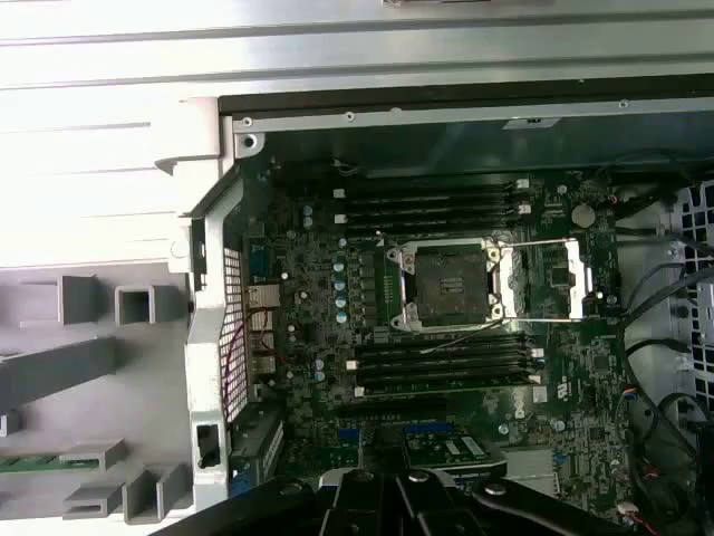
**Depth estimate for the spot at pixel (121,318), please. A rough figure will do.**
Close to 13 inches.

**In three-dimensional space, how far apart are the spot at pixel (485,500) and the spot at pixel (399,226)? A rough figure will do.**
11 inches

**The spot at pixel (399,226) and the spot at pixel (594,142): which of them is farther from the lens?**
Probably the spot at pixel (399,226).

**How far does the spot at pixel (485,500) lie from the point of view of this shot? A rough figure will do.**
Maybe 4 inches.

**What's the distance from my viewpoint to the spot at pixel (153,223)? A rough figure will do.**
It's 15 inches away.

